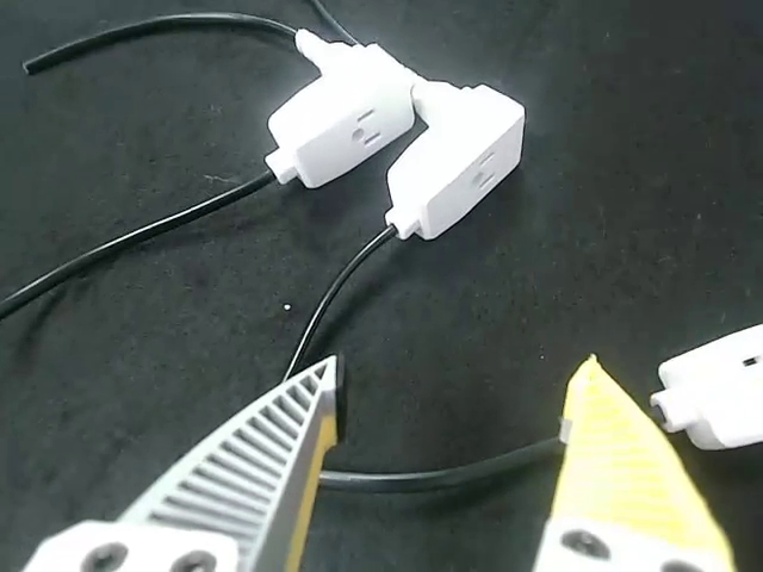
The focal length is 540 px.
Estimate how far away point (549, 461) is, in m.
0.166
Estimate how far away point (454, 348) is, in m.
0.180
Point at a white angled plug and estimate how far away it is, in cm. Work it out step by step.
Pixel: (467, 151)
Edge pixels: (431, 238), (477, 87)
Size in pixels = sqrt((477 - 431)**2 + (238 - 87)**2) = 158 px
Real size ~ 5.3 cm
Depth = focal length * real size / size in pixels = 540 * 5.3 / 158 = 18.1 cm
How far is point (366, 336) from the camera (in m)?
0.183
